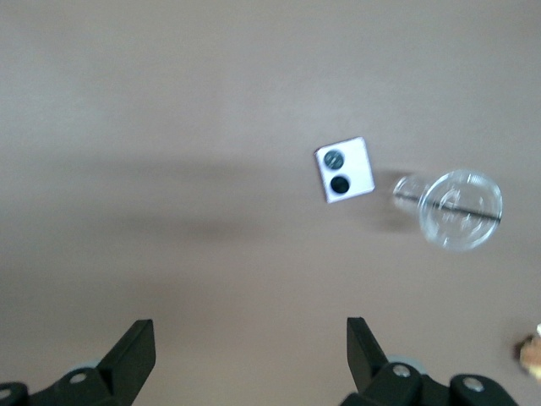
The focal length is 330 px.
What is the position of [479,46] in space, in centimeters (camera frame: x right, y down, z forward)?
(30.7, -23.4, 47.9)

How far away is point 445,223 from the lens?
395 millimetres

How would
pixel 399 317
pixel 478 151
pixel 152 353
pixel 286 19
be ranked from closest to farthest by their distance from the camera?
pixel 152 353
pixel 286 19
pixel 478 151
pixel 399 317

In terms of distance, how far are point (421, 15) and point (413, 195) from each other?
263 mm

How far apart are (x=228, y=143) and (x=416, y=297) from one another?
0.406 m

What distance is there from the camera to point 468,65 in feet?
1.589

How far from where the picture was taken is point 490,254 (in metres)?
0.539

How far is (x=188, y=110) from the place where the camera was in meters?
0.501

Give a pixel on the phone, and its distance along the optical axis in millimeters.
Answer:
[343,169], 513 millimeters

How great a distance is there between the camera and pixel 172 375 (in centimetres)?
58.6

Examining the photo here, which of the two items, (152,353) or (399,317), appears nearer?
(152,353)

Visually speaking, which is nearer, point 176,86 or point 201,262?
point 176,86

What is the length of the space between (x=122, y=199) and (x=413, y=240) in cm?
47.9

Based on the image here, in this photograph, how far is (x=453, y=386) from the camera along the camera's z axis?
9.6 cm

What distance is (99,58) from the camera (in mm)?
488

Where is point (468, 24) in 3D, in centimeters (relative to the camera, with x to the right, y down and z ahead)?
(28.7, -26.3, 47.4)

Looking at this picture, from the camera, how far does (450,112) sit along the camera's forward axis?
49.7cm

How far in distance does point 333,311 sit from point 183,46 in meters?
0.488
